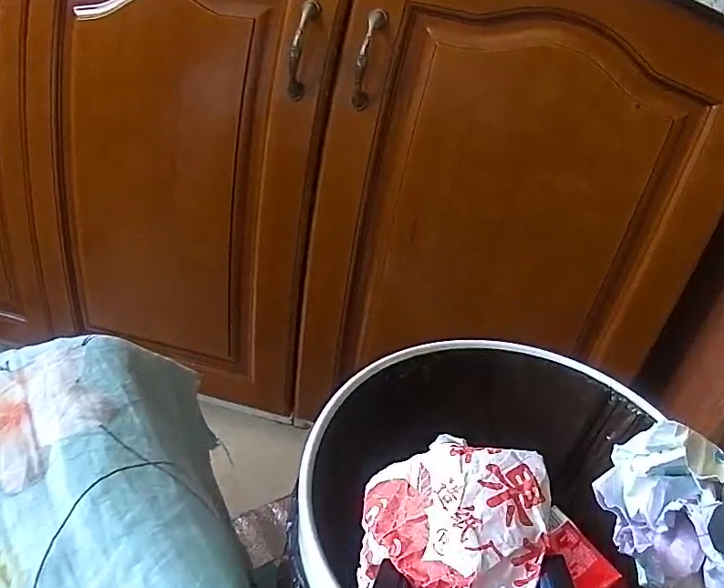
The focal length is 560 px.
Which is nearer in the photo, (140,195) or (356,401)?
(356,401)

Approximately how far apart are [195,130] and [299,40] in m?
0.18

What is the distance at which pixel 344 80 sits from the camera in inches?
23.32

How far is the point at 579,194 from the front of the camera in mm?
596

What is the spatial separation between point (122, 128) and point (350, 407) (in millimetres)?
598

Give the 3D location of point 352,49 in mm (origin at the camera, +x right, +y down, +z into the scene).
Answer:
(-21, -268, 574)

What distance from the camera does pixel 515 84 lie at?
1.825 ft

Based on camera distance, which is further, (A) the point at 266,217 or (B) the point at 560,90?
(A) the point at 266,217

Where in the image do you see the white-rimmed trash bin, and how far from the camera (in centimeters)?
[318, 481], 21.4 centimeters

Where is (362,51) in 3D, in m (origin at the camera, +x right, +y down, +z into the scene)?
(-0.010, -0.257, 0.557)

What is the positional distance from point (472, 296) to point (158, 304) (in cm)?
45.8

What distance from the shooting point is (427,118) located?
60.0 centimetres

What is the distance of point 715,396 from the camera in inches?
24.18

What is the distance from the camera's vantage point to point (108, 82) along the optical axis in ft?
2.13

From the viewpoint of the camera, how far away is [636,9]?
0.48 m

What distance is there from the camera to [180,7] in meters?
0.58

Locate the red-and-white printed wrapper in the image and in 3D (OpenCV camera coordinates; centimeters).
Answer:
[464,536], at (2.1, 5.1, 10.9)

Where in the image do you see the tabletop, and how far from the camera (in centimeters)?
(36, 536), 19.3 centimeters

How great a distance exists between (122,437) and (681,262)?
61.3cm

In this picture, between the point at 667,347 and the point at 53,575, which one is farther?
the point at 667,347
